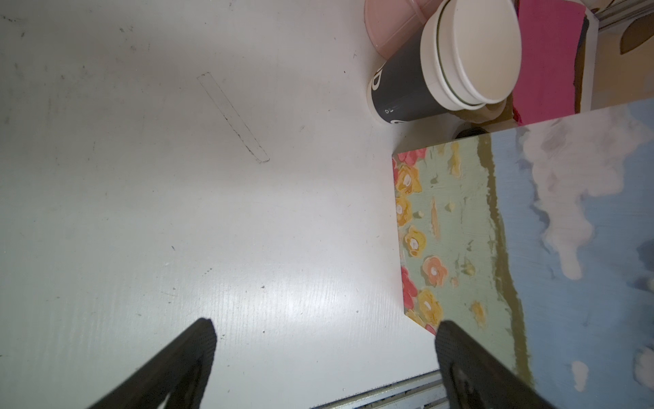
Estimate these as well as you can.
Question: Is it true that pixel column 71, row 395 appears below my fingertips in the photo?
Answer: Yes

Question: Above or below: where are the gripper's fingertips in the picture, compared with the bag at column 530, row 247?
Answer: Below

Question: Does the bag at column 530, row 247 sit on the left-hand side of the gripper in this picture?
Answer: No

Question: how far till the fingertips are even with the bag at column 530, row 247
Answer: 8cm

